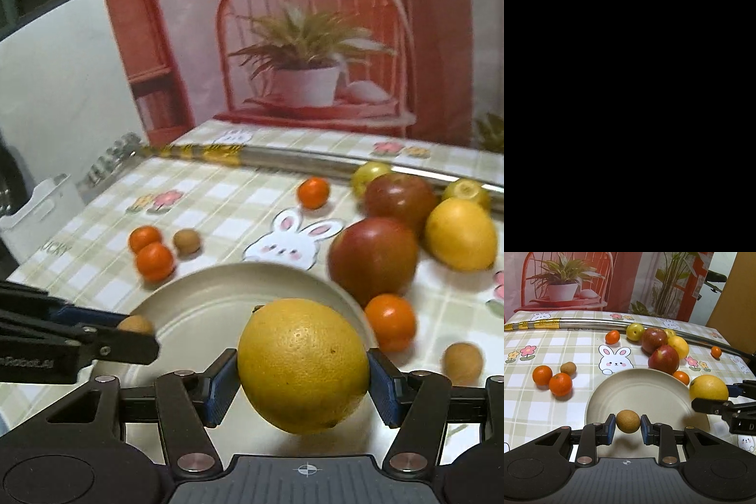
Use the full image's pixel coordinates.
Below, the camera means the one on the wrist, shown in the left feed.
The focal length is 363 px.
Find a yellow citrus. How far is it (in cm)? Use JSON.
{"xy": [303, 364], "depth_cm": 11.6}
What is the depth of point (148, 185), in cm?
49.4
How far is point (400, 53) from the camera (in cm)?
56.0
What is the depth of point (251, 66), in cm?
68.8
